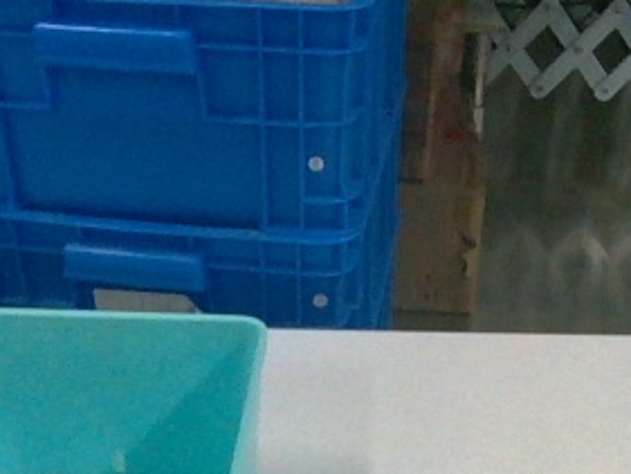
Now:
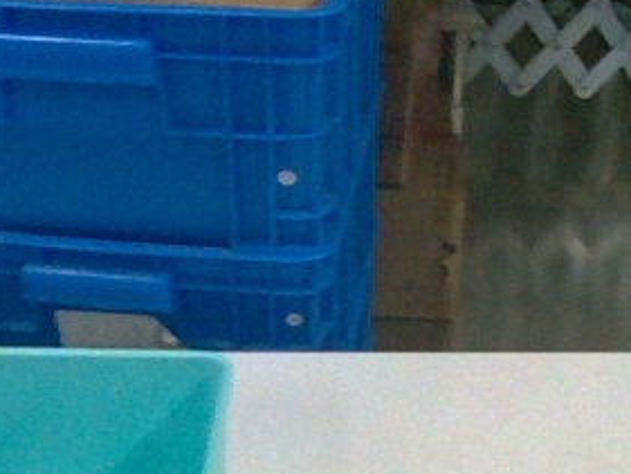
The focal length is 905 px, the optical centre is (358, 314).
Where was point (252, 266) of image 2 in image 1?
[281, 247]
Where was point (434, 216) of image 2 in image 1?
[454, 211]
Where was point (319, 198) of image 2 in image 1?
[346, 184]
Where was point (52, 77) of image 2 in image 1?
[97, 65]
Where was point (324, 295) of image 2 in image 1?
[349, 277]
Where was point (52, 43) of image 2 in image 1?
[98, 33]
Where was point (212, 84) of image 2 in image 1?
[247, 73]
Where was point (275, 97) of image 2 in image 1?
[306, 86]
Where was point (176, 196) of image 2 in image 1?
[210, 180]
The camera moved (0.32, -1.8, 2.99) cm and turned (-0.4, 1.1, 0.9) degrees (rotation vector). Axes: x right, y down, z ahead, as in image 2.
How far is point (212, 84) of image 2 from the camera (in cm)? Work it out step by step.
Same point in image 1: (247, 73)
Lens distortion: small
With the camera's turn undone = (247, 73) rotated by (0.4, -1.1, -0.9) degrees = (225, 68)
Parallax in y = 68 - 84 = -16 px
Pixels from centre = 68 - 314 = -246 px
Depth = (focal length * move down - pixels from centre * move ahead) / parallax = (905 * (-1.8) - (-246) * 2.99) / (-16) = (-1629 - (-735.54)) / (-16) = -893.46 / (-16) = 55.8 cm
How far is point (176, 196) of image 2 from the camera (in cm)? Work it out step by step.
Same point in image 1: (210, 180)
Lens distortion: small
With the camera's turn undone = (210, 180) rotated by (0.4, -1.1, -0.9) degrees = (190, 176)
Parallax in y = 176 - 196 = -20 px
Pixels from centre = 176 - 314 = -138 px
Depth = (focal length * move down - pixels from centre * move ahead) / parallax = (905 * (-1.8) - (-138) * 2.99) / (-20) = (-1629 - (-412.62)) / (-20) = -1216.38 / (-20) = 60.8 cm
